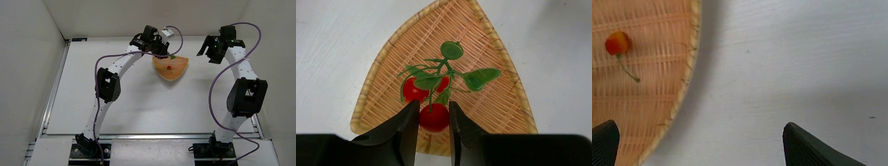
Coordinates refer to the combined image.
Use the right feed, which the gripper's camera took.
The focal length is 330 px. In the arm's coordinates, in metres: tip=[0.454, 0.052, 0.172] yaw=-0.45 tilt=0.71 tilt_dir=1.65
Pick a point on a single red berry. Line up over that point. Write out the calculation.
Single red berry: pixel (618, 43)
Going straight down, the gripper lands at: (778, 63)
Error right in the image ≈ -0.158 m
Error up in the image ≈ 0.009 m
Image right, in the arm's axes = (cos(yaw), sin(yaw)) = (cos(-0.45), sin(-0.45)) = (0.900, -0.435)
Image up, in the arm's axes = (-sin(yaw), cos(yaw)) = (0.435, 0.900)
Move = error right · image right + error up · image up = -0.158 · (0.900, -0.435) + 0.009 · (0.435, 0.900) = (-0.138, 0.077) m
Target = tip + move = (0.454, 0.052) + (-0.138, 0.077) = (0.316, 0.129) m
Length of the move = √((-0.138)² + 0.077²) = 0.158 m
Lined up before moving (within 0.02 m)? 0.158 ≥ 0.02, so no
